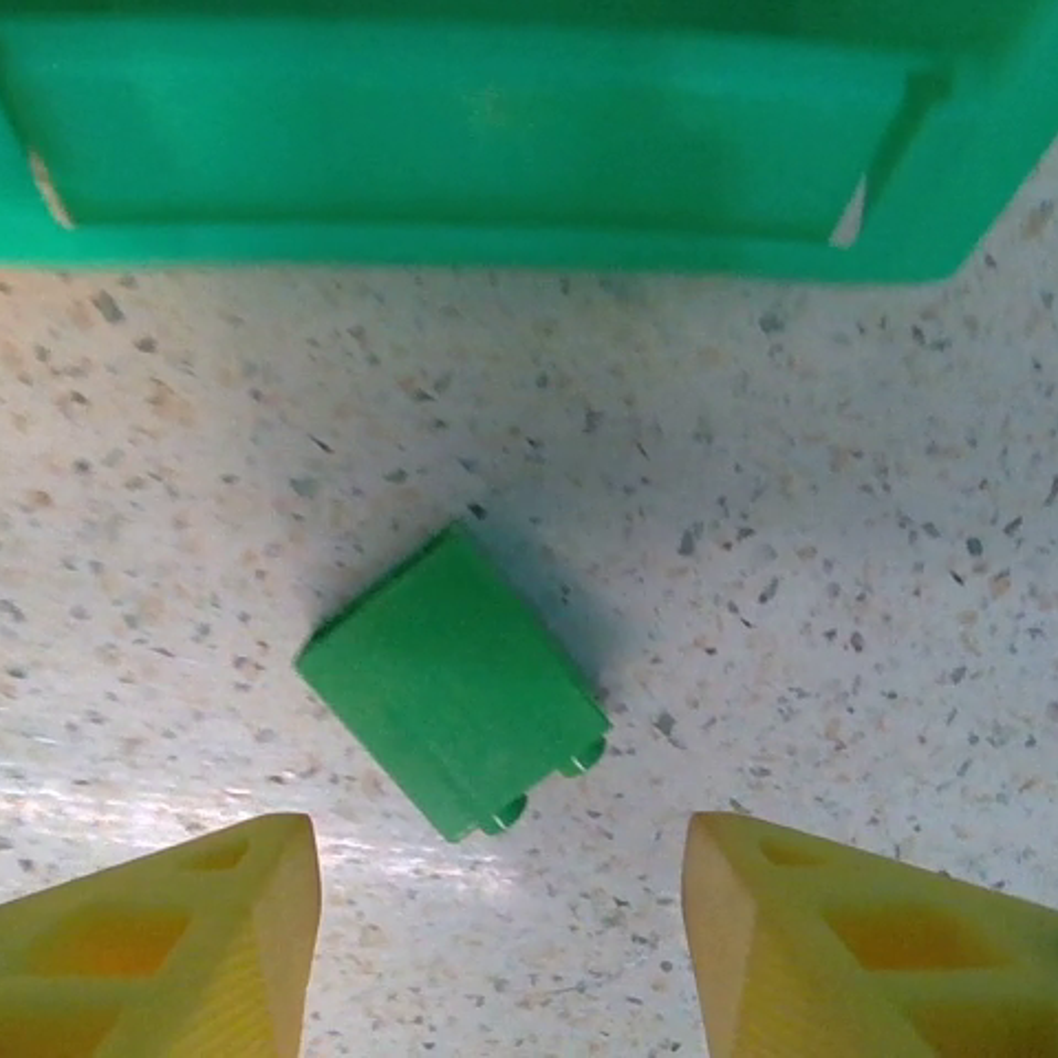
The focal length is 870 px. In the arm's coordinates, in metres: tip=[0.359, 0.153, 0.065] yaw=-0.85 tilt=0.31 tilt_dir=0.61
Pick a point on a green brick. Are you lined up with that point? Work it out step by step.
Green brick: pixel (452, 710)
Spot straight below the gripper: (490, 729)
Error right in the image ≈ -0.007 m
Error up in the image ≈ 0.003 m
Image right, in the arm's axes = (cos(yaw), sin(yaw)) = (cos(-0.85), sin(-0.85)) = (0.660, -0.751)
Image up, in the arm's axes = (-sin(yaw), cos(yaw)) = (0.751, 0.660)
Move = error right · image right + error up · image up = -0.007 · (0.660, -0.751) + 0.003 · (0.751, 0.660) = (-0.002, 0.007) m
New position = tip + move = (0.359, 0.153) + (-0.002, 0.007) = (0.357, 0.160) m
Length of the move = √((-0.002)² + 0.007²) = 0.007 m
Lined up (within 0.02 m)? 0.007 < 0.02, so yes
